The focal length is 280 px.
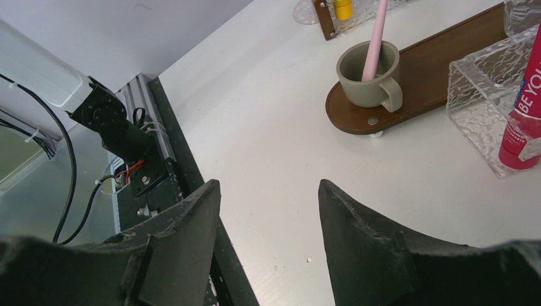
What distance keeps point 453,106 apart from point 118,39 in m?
0.72

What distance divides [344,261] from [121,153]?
47.1cm

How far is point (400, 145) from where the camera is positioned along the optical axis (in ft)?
1.03

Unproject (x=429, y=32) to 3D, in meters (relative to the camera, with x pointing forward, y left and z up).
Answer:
(0.385, -0.222, 0.170)

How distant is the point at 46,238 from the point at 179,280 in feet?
1.98

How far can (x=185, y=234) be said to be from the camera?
88mm

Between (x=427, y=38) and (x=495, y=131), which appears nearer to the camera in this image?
(x=495, y=131)

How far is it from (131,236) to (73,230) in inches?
21.24

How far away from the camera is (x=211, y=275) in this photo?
33.3 centimetres

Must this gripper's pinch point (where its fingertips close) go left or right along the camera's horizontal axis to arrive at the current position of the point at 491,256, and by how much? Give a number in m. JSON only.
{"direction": "right", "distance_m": 0.032}

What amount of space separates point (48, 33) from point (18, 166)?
0.39 meters

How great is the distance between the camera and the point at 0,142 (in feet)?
2.27

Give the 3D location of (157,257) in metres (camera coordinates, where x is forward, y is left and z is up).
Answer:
(0.067, 0.028, -0.025)

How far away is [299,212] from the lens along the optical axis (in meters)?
0.33

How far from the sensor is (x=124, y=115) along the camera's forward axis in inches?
17.65

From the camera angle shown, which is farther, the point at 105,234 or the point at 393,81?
the point at 105,234

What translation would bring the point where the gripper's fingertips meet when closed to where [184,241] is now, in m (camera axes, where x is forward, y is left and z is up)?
(-0.063, 0.026, -0.011)

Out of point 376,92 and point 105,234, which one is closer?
point 376,92

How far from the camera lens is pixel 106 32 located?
0.65 m

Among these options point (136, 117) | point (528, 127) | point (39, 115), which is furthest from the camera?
point (39, 115)

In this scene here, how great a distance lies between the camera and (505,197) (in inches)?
9.70

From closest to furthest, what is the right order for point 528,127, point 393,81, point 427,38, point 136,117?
1. point 528,127
2. point 393,81
3. point 427,38
4. point 136,117

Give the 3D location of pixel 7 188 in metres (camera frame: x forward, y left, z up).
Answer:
(0.712, 0.694, -0.092)

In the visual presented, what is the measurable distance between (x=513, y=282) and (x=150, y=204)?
0.47m

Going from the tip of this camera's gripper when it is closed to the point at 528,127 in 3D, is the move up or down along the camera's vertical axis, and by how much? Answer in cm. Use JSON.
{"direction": "up", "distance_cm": 3.6}

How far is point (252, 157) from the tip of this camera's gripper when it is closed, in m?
0.26

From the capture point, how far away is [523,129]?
210 millimetres
